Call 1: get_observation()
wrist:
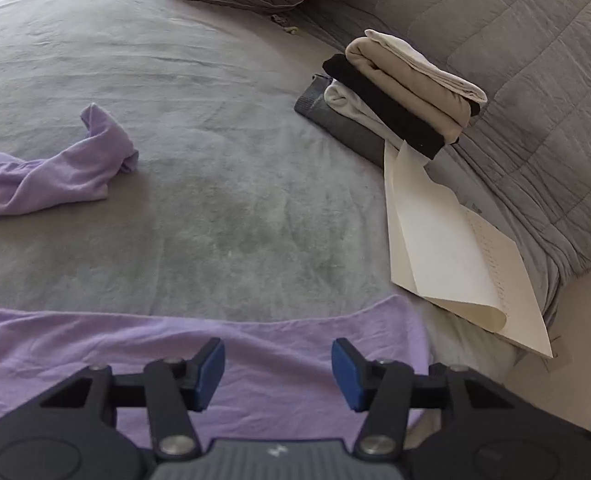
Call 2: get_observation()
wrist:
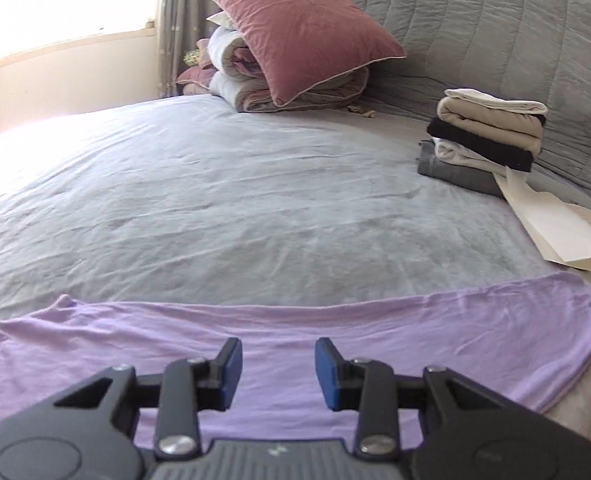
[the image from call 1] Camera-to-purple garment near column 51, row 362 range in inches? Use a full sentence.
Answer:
The purple garment near column 51, row 362 is at a depth of 5.1 inches.
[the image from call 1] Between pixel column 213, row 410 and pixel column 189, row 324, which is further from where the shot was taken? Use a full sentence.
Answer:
Of pixel column 189, row 324 and pixel column 213, row 410, the camera is farther from pixel column 189, row 324.
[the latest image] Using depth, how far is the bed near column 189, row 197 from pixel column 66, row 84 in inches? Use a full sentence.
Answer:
The estimated distance from pixel column 66, row 84 to the bed near column 189, row 197 is 91.0 inches.
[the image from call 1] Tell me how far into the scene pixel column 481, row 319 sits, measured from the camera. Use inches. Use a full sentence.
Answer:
Pixel column 481, row 319 sits 12.4 inches from the camera.
